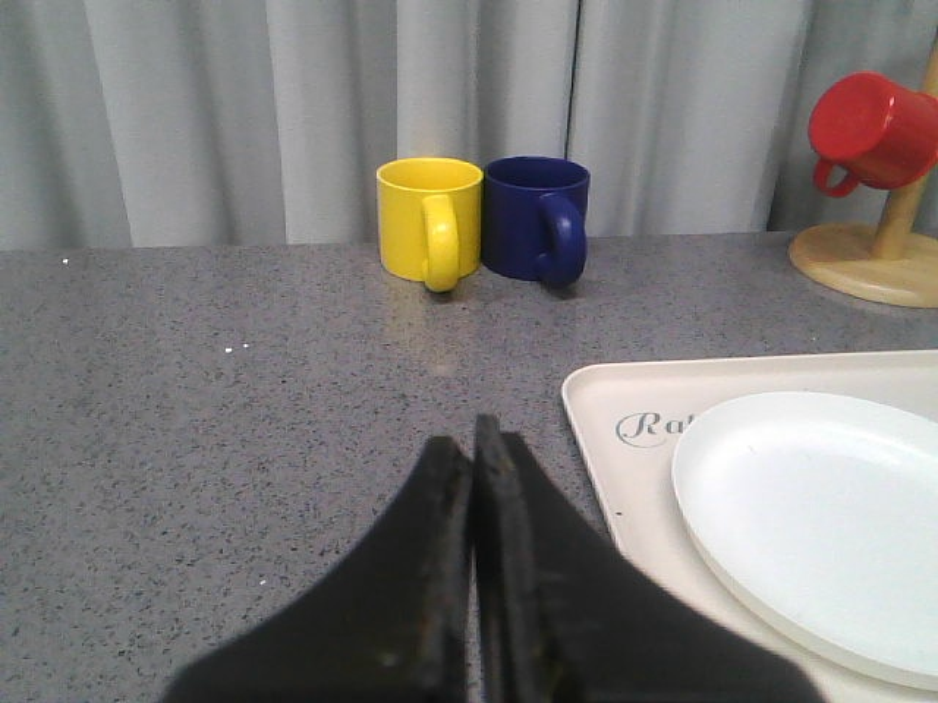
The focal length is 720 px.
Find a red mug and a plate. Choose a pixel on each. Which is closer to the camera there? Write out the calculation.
Red mug: at (871, 128), depth ≈ 50.7 cm
Plate: at (806, 491), depth ≈ 38.0 cm
Comparison: 38.0 < 50.7
Closer to the camera: plate
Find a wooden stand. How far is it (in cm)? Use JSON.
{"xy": [884, 264], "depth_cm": 60.9}
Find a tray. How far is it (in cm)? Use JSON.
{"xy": [630, 410], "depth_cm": 44.2}
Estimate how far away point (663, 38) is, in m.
0.609
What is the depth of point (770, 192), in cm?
68.5
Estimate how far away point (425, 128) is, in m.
0.618
